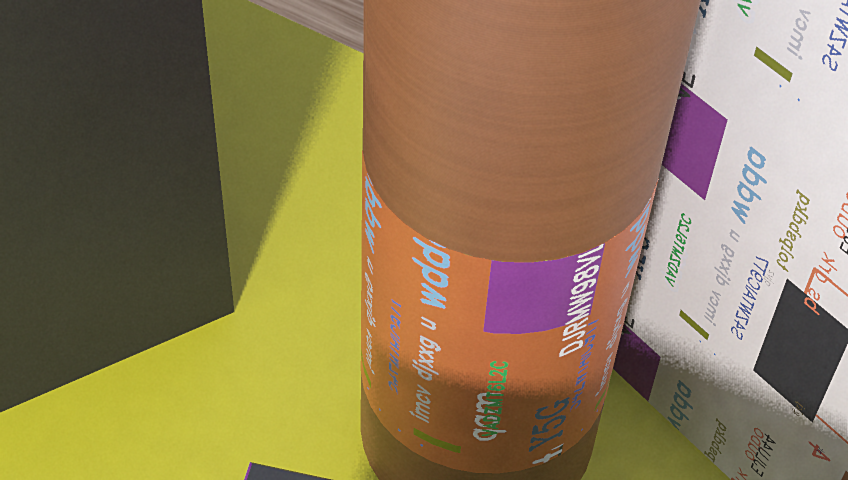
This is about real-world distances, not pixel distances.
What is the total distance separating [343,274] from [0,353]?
0.462 ft

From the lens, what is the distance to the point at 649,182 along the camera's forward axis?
418 millimetres

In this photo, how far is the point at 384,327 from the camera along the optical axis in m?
0.47

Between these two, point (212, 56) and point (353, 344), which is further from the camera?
point (212, 56)

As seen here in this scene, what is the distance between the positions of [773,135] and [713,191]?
0.133ft

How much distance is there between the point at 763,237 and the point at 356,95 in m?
0.25

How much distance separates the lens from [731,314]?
497mm

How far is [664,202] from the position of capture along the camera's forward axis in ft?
1.63

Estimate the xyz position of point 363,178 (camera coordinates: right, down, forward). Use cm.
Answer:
(-1.8, -1.8, 44.3)

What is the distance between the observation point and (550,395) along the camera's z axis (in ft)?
1.55

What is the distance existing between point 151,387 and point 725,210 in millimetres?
230

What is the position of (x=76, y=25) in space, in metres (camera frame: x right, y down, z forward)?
(-0.103, -0.064, 0.444)

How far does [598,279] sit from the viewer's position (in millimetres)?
432

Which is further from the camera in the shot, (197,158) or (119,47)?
(197,158)

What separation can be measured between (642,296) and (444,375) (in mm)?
105

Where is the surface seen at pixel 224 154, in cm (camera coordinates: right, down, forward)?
(-8.6, -3.7, 64.3)

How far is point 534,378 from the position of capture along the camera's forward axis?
460mm

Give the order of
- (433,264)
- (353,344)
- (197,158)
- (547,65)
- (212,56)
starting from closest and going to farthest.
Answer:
(547,65) < (433,264) < (197,158) < (353,344) < (212,56)

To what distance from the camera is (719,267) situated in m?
0.49

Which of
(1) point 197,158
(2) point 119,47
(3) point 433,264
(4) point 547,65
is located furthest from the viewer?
(1) point 197,158

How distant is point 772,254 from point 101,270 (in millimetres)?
232

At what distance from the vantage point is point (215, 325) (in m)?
0.59
